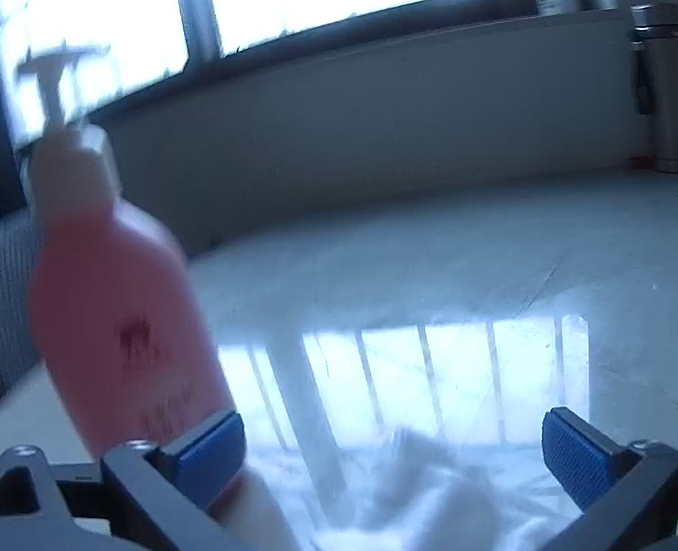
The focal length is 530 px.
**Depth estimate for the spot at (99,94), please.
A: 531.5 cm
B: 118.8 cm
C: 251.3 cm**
B

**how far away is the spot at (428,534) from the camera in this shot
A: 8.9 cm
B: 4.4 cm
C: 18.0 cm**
C

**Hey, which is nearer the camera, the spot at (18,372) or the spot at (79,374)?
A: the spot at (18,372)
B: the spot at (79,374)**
B

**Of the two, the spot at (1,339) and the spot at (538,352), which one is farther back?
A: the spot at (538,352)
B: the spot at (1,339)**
B

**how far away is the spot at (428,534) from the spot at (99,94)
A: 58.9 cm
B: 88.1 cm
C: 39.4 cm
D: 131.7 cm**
D

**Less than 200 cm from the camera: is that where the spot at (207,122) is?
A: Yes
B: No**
A

